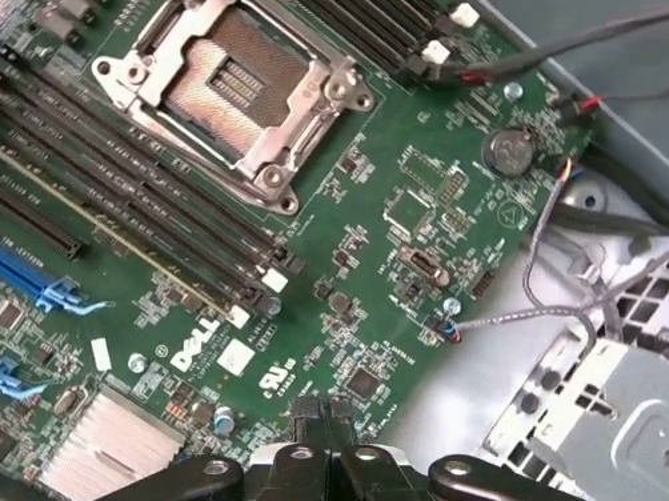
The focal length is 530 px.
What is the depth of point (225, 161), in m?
0.22
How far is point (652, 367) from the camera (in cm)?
16.3
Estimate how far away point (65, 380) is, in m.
0.22
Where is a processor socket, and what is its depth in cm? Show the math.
Position in the image: (225, 77)
Edge pixels: (151, 20), (316, 146)
Size in the image = sqrt((316 - 151)**2 + (146 - 20)**2) = 208 px
Real size ~ 8.4 cm
Distance from the camera = focal length * real size / size in the image = 530 * 8.4 / 208 = 21.4 cm
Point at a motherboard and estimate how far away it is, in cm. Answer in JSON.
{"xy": [187, 195], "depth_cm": 21.8}
